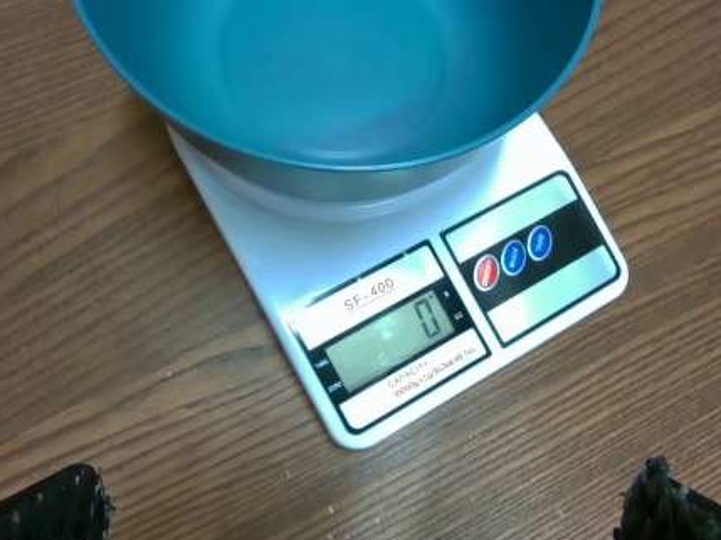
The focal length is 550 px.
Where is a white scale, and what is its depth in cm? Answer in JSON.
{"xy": [417, 285], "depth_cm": 22.8}
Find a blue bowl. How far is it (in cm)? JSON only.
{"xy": [325, 84], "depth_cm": 22.5}
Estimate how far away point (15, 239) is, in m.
0.23
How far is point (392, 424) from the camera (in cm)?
21.9
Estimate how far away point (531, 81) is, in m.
0.19
